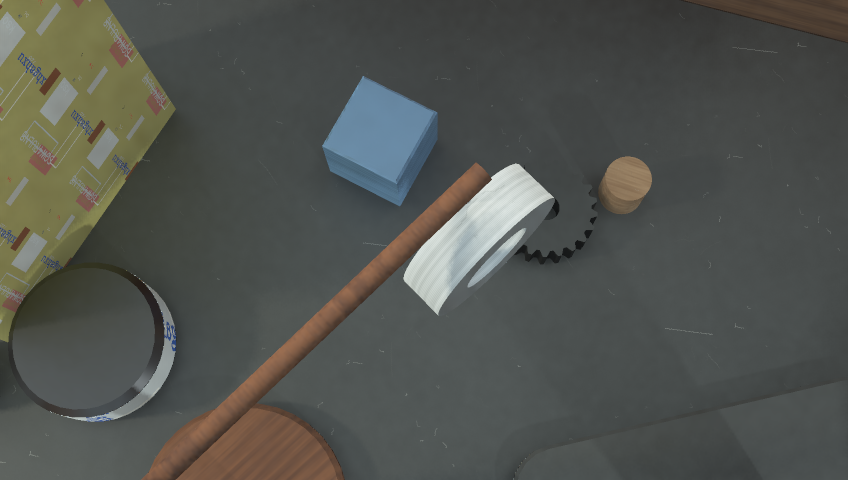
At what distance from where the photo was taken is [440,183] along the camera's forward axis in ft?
2.029

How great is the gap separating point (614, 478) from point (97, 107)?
1.109 feet

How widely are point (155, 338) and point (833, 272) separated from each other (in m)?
0.384

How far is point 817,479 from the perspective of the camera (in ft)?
1.849

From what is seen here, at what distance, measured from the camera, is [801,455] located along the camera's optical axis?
22.31 inches

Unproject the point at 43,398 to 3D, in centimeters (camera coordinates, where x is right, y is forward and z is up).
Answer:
(-20.2, 55.5, -8.4)

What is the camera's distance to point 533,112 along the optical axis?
0.629 m

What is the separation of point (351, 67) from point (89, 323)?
21.6 cm

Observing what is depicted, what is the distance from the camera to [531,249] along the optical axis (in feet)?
1.931

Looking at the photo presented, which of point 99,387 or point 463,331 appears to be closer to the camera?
point 99,387

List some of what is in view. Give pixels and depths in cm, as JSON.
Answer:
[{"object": "block", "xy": [381, 140], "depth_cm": 57.6}]

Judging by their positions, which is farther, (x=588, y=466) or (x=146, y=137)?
(x=146, y=137)

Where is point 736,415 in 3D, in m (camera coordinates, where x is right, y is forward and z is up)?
(0.171, 0.573, -0.096)

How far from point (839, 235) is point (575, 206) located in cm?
15.7

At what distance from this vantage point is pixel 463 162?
0.621 m

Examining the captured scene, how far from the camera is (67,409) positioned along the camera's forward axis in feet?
1.818

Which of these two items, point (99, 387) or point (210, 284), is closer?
point (99, 387)

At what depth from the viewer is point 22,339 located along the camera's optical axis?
22.18 inches
